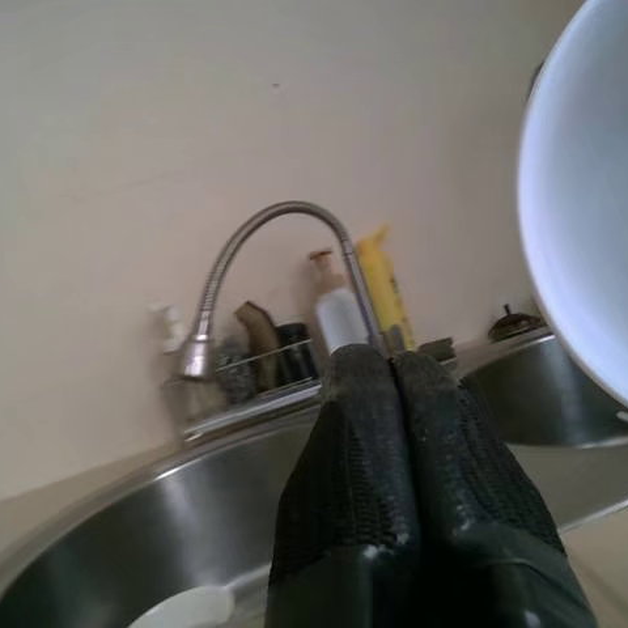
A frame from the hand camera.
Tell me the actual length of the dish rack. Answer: 18.8 centimeters
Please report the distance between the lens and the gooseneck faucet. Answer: 46.3 centimeters
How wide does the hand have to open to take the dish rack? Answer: 7.7 centimeters
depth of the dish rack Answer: 65.7 centimeters
